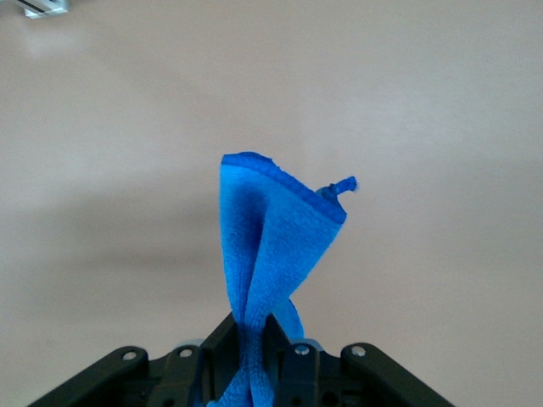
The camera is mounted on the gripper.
**Question:** Tell me how far into the scene pixel (249,140) sits, measured from the camera. Measure in centimetres.
**Answer:** 57.1

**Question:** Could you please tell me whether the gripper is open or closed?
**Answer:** Closed on an item

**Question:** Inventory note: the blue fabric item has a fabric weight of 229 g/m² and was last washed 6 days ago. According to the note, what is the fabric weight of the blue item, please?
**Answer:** 229 g/m²

**Question:** Give me the range from the camera to the towel at (267,289). Measure in centimetres.
**Answer:** 14.3

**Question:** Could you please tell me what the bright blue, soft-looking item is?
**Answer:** A cloth

**Question:** Distance, pixel (0,240) to the towel at (267,289) (centimetres)?
**Answer:** 81.0

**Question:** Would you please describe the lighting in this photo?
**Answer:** The lighting is soft and fairly even, with faint shadows and reflections on the pale surface.

